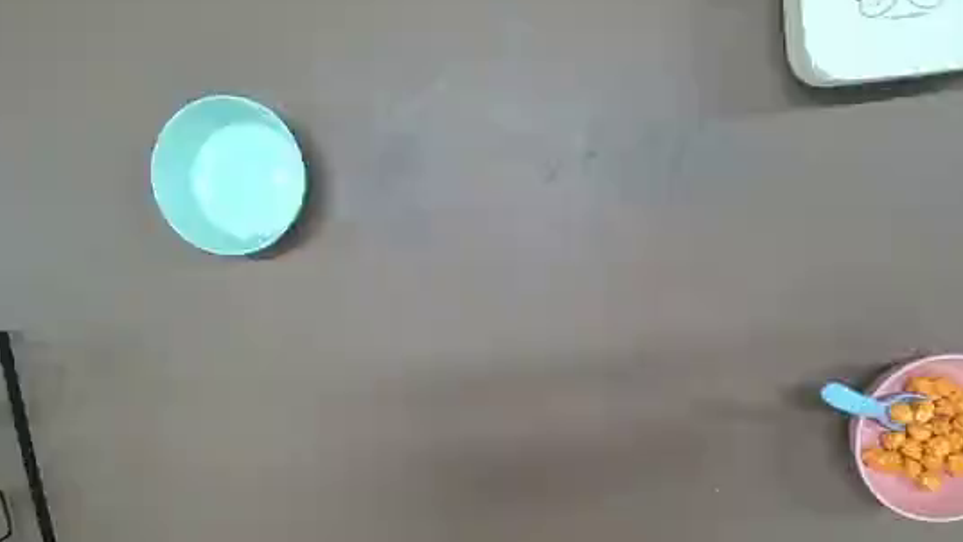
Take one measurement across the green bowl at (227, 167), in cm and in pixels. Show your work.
Physical size ~ 12.2 cm
Edge pixels: (229, 96), (229, 253)
Apparent size = 253 - 96 = 157 px
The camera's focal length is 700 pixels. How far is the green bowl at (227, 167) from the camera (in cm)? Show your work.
Distance from the camera = focal length * physical size / apparent size = 700 * 12.2 / 157 = 54.4 cm
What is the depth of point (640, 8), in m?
0.541
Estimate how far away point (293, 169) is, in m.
0.562
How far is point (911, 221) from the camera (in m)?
0.561
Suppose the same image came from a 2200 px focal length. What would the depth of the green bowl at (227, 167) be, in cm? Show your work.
Distance from the camera = focal length * physical size / apparent size = 2200 * 12.2 / 157 = 171.0 cm
